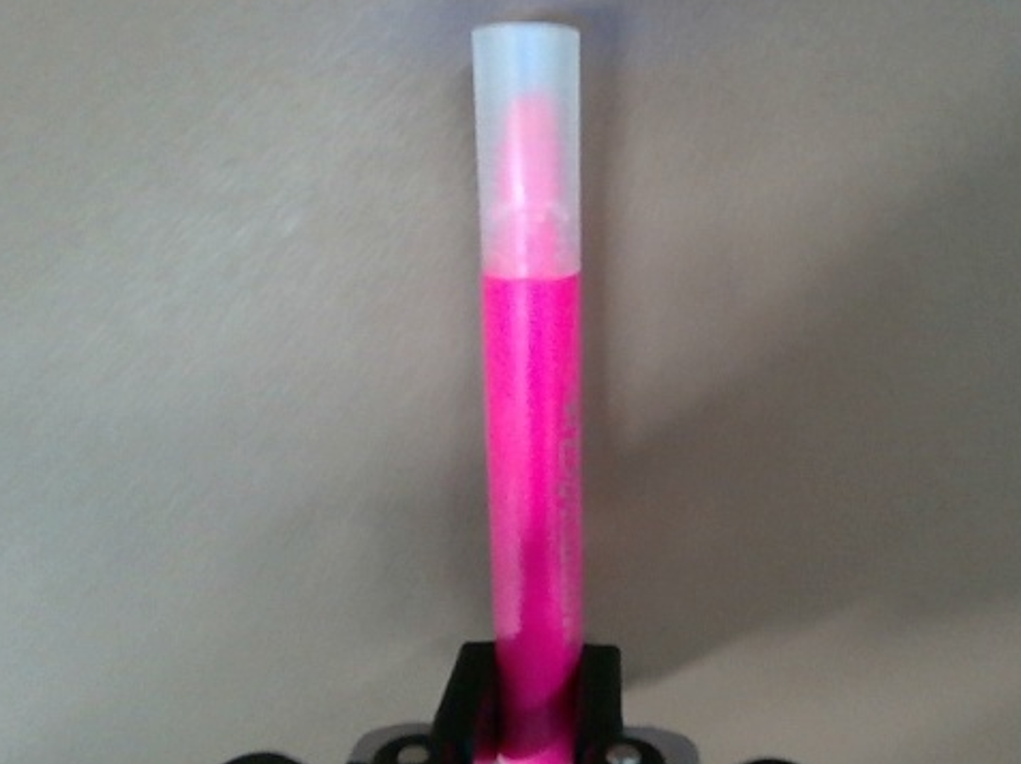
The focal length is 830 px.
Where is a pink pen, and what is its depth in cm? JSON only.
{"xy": [523, 60], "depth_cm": 11.2}
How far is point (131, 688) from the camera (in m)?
0.18
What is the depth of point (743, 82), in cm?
12.8
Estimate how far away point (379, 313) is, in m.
0.14
